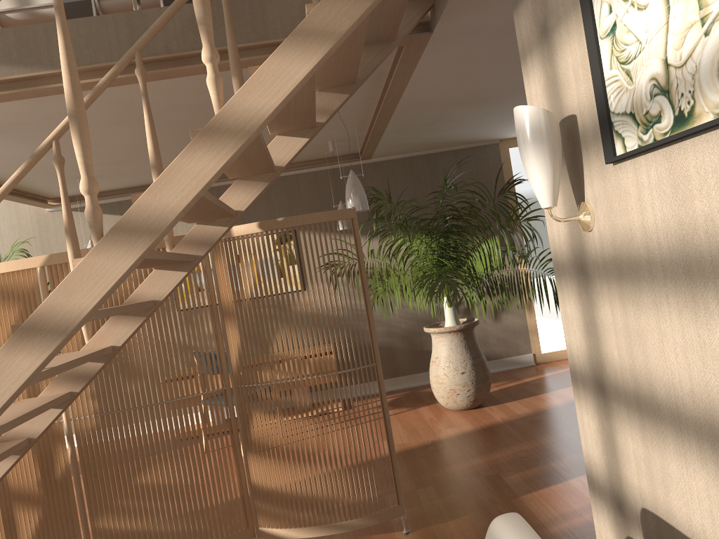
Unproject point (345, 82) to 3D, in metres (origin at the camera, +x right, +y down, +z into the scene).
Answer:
(-0.06, -0.84, 2.78)

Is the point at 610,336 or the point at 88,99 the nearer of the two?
the point at 610,336

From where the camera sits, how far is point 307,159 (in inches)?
248

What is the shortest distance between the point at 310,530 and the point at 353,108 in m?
2.86

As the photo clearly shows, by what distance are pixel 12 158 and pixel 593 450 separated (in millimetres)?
4222

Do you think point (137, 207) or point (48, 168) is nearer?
point (137, 207)

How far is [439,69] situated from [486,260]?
1873mm

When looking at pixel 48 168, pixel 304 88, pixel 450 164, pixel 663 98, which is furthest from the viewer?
pixel 450 164

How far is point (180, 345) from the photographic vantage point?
3.01 meters

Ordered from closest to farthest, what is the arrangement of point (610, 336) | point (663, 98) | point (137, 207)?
point (663, 98) → point (610, 336) → point (137, 207)

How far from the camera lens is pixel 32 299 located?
2913 mm

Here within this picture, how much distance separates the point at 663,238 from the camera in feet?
4.30

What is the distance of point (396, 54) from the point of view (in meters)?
3.42

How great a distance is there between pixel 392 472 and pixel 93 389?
1.49 meters

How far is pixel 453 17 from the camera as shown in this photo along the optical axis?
282 cm

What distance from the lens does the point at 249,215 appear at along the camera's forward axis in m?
6.39

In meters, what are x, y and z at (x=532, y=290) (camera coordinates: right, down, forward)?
(1.44, 0.18, 5.20)

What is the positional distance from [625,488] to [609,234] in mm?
705

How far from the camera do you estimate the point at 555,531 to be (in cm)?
287

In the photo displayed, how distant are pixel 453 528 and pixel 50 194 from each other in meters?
4.84

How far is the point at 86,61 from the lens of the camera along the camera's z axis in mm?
2892

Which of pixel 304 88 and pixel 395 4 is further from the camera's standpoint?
pixel 395 4

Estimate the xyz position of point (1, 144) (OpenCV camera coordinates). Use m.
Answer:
(-2.28, -0.80, 3.95)
